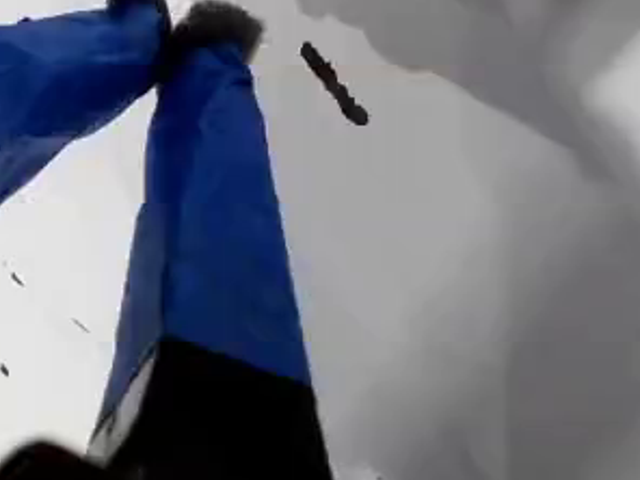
What's the range from the camera to the spot at pixel 457,342? No need to be exact.
Answer: around 15 centimeters
The spot at pixel 600,154 — depth? No need to be exact.
Answer: around 13 centimeters
depth of the spot at pixel 545,334
No need to be exact.
Answer: around 14 centimeters
